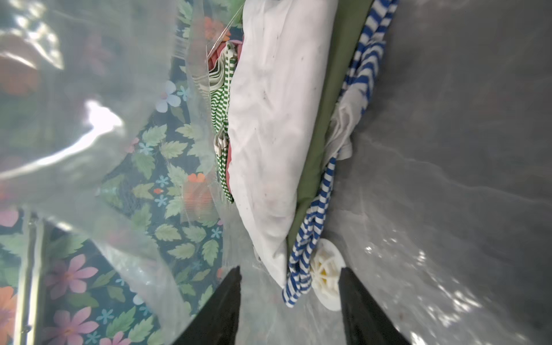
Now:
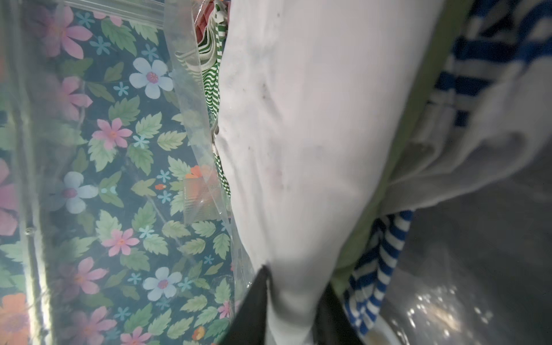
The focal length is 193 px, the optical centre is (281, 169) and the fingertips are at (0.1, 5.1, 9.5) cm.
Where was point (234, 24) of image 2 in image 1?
[245, 53]
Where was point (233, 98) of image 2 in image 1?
[240, 100]
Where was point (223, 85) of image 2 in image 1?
[233, 92]
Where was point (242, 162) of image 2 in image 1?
[247, 139]
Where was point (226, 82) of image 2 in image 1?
[236, 90]
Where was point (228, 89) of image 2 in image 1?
[237, 95]
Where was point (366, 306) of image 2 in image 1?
[313, 218]
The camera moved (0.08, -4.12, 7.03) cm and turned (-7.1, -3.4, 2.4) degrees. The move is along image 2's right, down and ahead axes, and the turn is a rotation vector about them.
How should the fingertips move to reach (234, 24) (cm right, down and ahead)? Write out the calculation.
Match in image 1: (245, 53)
Lens distortion: small, but non-square pixels can throw off triangulation
Estimated depth ≈ 14.8 cm
Right of the camera ≈ -3.6 cm
Down from the camera ≈ -10.4 cm
Offset = (right, down, depth) − fingertips = (-3.6, -10.4, 14.8) − (0.1, 5.1, 9.5) = (-3.7, -15.5, 5.3) cm
Would the fingertips close on that exact spot? no
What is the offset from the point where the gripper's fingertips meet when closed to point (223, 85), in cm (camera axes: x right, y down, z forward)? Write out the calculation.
Match in image 1: (233, 92)
Lens distortion: small, but non-square pixels can throw off triangulation
Estimated depth ≈ 17.1 cm
Right of the camera ≈ -5.1 cm
Down from the camera ≈ -7.0 cm
Offset = (right, down, depth) − fingertips = (-5.1, -7.0, 17.1) − (0.1, 5.1, 9.5) = (-5.2, -12.1, 7.6) cm
Would the fingertips close on that exact spot? no
